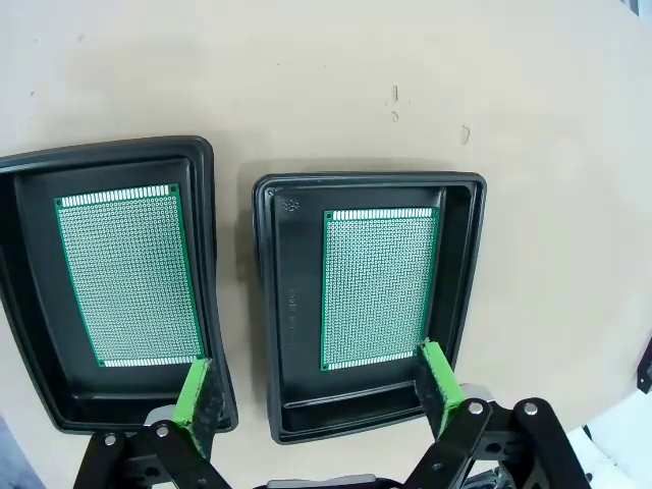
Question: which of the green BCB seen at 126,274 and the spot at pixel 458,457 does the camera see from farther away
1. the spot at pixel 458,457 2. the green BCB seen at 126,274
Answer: 2.

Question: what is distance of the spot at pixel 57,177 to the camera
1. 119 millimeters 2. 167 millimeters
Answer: 2.

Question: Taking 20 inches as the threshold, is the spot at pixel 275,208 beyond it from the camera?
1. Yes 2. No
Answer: 2.

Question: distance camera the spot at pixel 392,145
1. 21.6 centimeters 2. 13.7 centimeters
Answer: 1.

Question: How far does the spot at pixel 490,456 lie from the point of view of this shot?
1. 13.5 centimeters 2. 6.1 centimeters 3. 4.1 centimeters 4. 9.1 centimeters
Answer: 4.

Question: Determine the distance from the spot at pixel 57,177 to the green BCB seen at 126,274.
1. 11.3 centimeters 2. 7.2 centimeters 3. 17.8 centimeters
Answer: 2.

